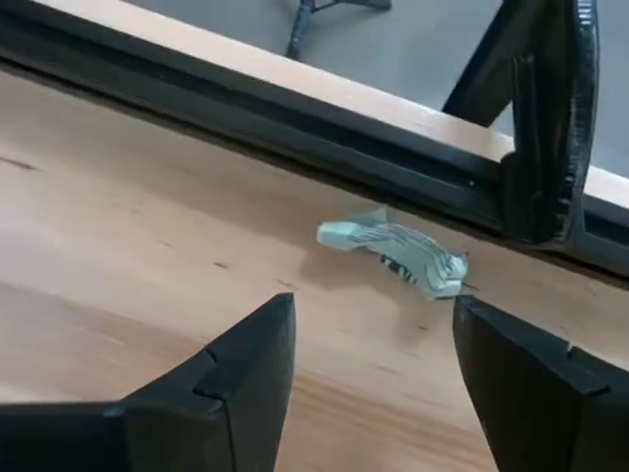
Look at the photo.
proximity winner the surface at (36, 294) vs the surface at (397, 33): the surface at (36, 294)
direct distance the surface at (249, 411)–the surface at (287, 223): 3.3 inches
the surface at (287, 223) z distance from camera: 5.8 inches
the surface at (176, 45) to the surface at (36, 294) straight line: 3.7 inches
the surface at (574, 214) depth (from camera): 4.2 inches
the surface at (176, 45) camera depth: 5.9 inches
